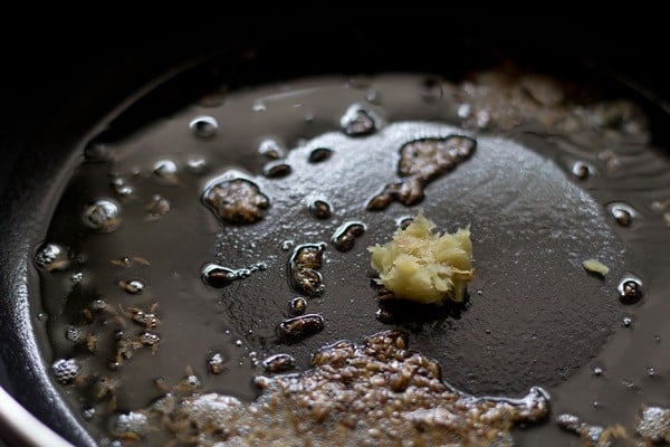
> To grasp the minced garlic clump at (x=426, y=263), what opening width is needed?
A) 2.6cm
B) 5.7cm
A
> Depth to the minced garlic clump at (x=426, y=263), please.
A) 16.1cm
B) 68.1cm
C) 7.8cm
D) 33.1cm
D
